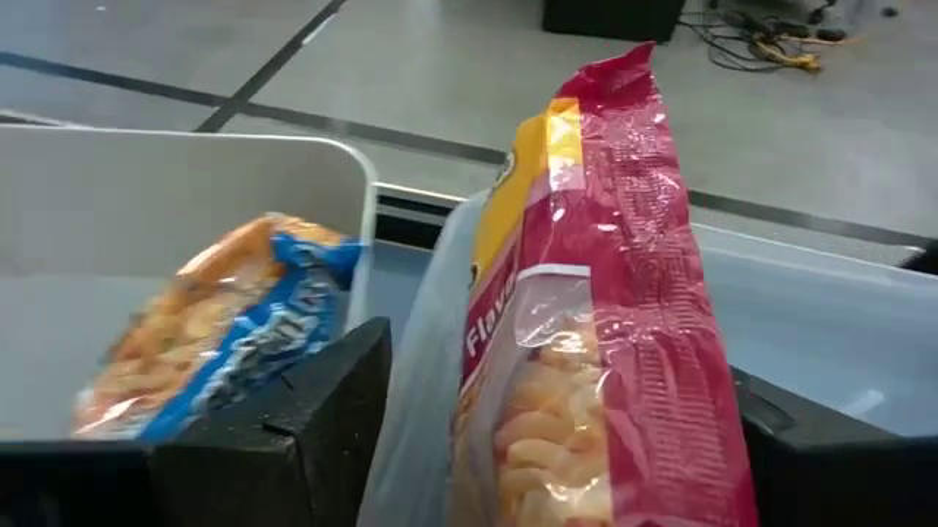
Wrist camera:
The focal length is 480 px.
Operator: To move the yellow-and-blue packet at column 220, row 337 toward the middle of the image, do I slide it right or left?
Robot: Right
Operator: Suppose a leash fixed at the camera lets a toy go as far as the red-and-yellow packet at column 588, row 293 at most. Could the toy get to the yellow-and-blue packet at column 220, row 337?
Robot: No
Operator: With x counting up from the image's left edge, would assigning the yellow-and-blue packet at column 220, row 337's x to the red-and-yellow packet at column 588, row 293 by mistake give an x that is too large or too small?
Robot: Too small
